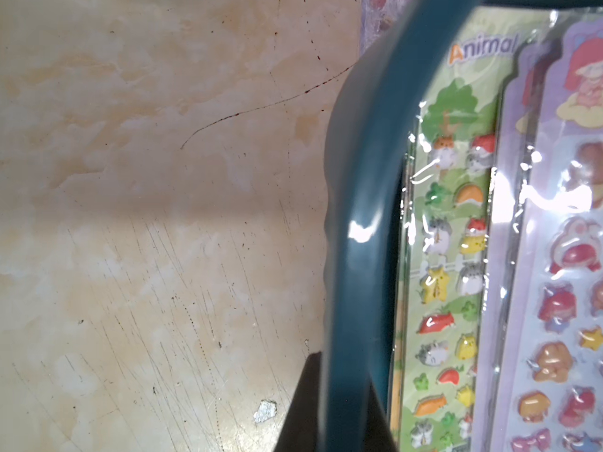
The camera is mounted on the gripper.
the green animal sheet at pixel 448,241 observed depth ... 0.10 m
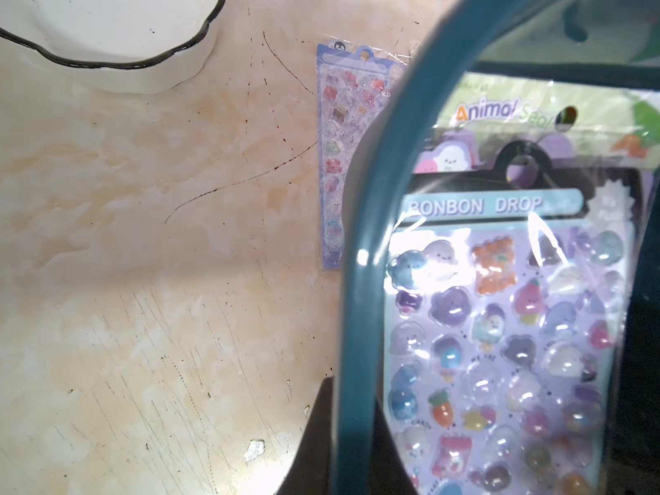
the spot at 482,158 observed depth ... 0.09 m
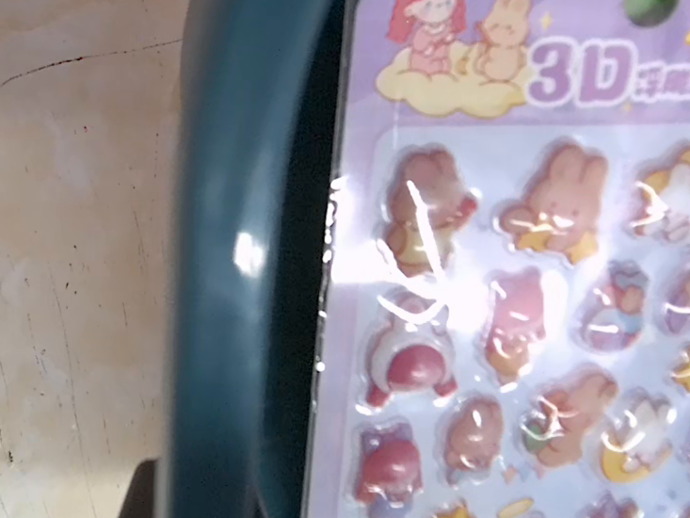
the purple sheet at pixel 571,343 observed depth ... 0.13 m
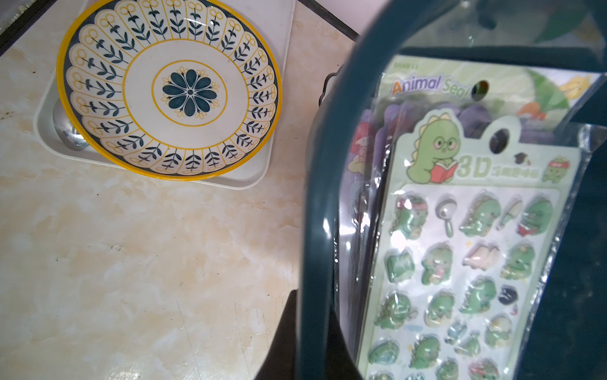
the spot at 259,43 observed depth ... 0.26 m
